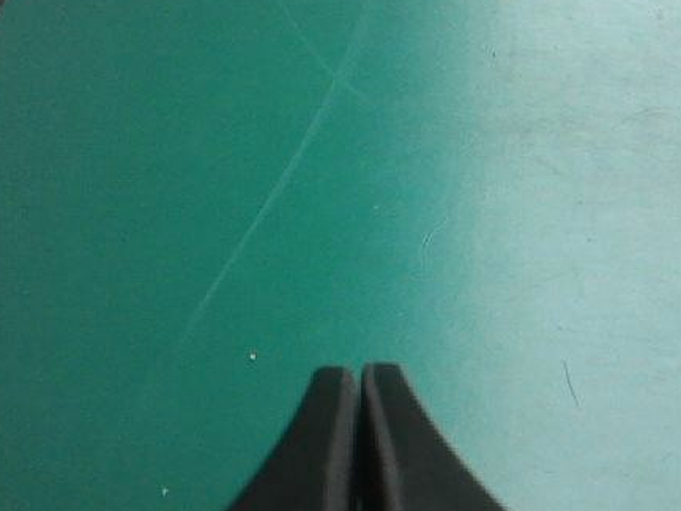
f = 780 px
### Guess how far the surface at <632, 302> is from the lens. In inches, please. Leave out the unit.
11.6

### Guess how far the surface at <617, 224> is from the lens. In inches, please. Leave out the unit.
12.3

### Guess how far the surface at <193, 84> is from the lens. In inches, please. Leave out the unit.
14.0

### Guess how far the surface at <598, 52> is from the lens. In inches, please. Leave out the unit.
14.2

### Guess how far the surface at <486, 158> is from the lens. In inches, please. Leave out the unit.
13.0

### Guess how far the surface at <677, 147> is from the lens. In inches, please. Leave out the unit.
13.1

